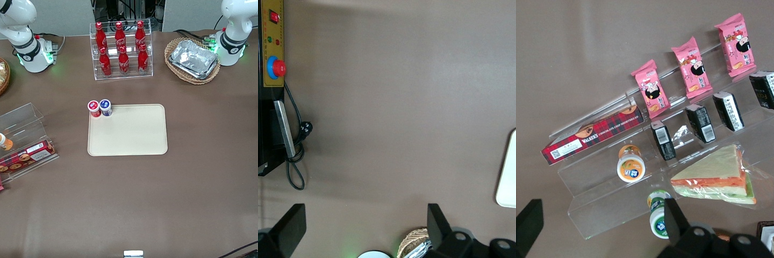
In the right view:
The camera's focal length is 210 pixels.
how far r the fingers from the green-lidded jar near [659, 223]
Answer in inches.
The gap is 9.7 in.
